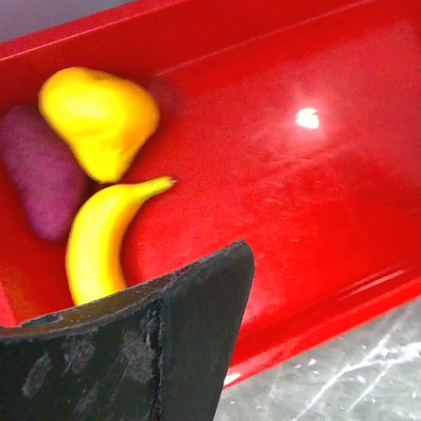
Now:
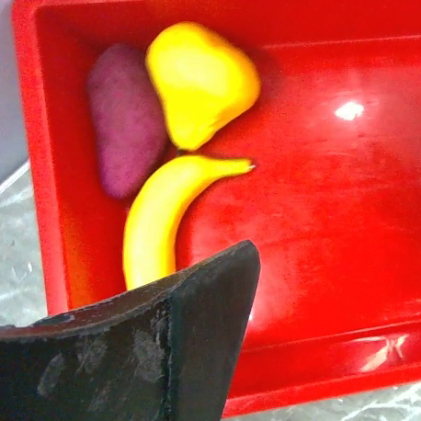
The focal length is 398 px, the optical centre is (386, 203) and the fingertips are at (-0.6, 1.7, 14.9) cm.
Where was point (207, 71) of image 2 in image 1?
[102, 107]
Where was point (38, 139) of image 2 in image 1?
out of view
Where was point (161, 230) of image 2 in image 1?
[102, 256]
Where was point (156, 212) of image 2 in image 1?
[93, 242]
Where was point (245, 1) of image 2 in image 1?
[120, 32]
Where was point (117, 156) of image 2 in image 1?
[41, 203]
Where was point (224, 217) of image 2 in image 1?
[162, 231]
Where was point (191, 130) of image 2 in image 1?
[105, 164]
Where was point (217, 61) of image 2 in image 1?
[108, 95]
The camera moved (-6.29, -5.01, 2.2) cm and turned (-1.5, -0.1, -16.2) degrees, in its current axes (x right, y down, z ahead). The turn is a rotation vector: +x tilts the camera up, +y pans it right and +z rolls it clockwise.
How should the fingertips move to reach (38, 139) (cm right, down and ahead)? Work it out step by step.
In image 1: out of view, so can't triangulate
Depth by eye ≈ 24.6 cm
Right of the camera ≈ -21.8 cm
Down from the camera ≈ -4.1 cm
From the fingertips = (right, down, depth) - fingertips = (-21.8, -4.1, 24.6) - (-0.6, 1.7, 14.9) = (-21.2, -5.8, 9.7) cm
Would closing now pinch that exact spot? no
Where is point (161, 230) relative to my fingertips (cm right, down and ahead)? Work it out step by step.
In image 1: (102, 256)
Lens distortion: small
With the camera's turn undone = (102, 256) rotated by (1.5, 0.1, 16.2) degrees = (101, 165)
Shift in y = 165 - 230 = -65 px
Pixels from centre = 165 - 203 = -38 px
Depth = (focal length · move down - pixels from centre · move ahead) / shift = (398 · (-5.01) - (-38) · 2.2) / (-65) = (-1993.98 - (-83.6)) / (-65) = -1910.38 / (-65) = 29.4 cm
Right of the camera ≈ -16.8 cm
Down from the camera ≈ 2.0 cm
From the fingertips = (right, down, depth) - fingertips = (-16.8, 2.0, 29.4) - (-0.6, 1.7, 14.9) = (-16.2, 0.3, 14.5) cm
Would closing now pinch that exact spot? no
